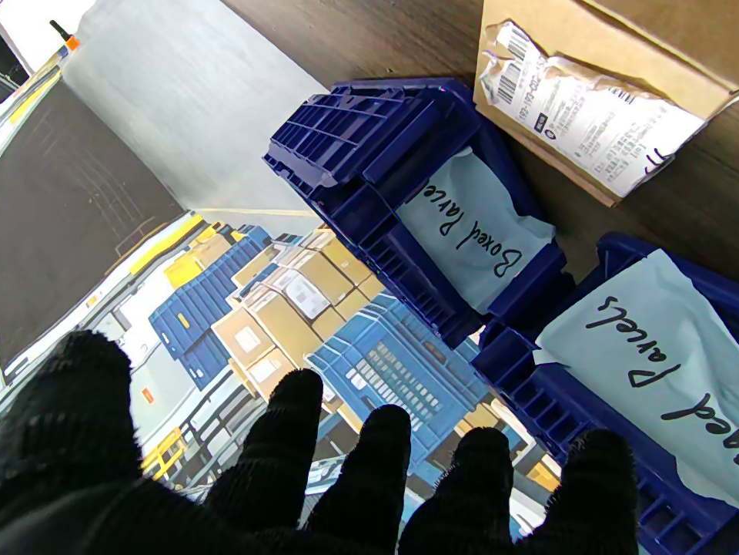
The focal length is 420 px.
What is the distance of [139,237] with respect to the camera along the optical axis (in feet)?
2.365

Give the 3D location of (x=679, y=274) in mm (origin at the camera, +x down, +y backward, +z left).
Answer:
(-2, -253, -184)

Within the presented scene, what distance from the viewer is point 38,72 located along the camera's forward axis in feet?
3.005

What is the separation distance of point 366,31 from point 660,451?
389 millimetres

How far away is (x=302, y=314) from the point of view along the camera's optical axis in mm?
599

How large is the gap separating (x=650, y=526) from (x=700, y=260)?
15.7cm

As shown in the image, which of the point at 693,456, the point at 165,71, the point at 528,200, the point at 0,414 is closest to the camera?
the point at 693,456

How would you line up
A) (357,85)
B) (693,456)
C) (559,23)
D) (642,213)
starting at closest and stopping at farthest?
(559,23), (693,456), (642,213), (357,85)

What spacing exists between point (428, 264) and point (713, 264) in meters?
0.182

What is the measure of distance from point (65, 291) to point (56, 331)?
0.070 meters

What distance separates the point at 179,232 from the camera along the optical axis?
2.328 feet

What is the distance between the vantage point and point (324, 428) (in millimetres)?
521

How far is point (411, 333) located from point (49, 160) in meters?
0.815

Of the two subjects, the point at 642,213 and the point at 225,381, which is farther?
the point at 225,381

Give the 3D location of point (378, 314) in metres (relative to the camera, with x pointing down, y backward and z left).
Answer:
(0.052, -0.579, -0.012)

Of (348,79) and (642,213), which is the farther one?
(348,79)

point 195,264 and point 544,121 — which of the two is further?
point 195,264

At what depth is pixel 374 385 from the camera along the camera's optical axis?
21.20 inches

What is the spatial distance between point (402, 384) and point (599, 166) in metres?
0.377

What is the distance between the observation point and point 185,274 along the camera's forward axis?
67.0 centimetres

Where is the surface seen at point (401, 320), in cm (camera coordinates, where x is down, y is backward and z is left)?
(5.8, -57.0, -4.3)

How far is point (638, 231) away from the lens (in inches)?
11.44

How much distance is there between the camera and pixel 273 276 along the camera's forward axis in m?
0.635
